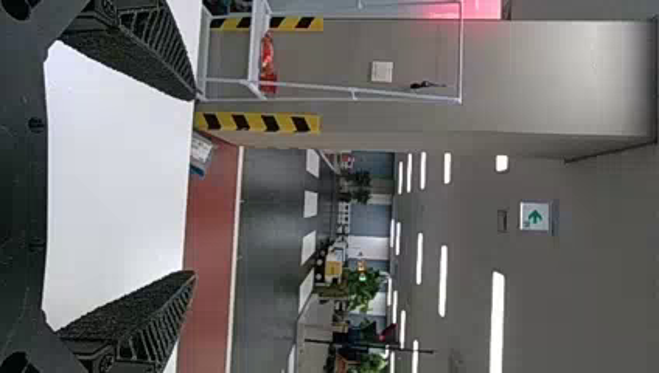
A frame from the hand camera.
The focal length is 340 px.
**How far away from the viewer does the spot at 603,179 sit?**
223 cm

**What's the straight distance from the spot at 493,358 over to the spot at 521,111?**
311 cm

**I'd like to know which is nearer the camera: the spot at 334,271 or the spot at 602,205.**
The spot at 602,205

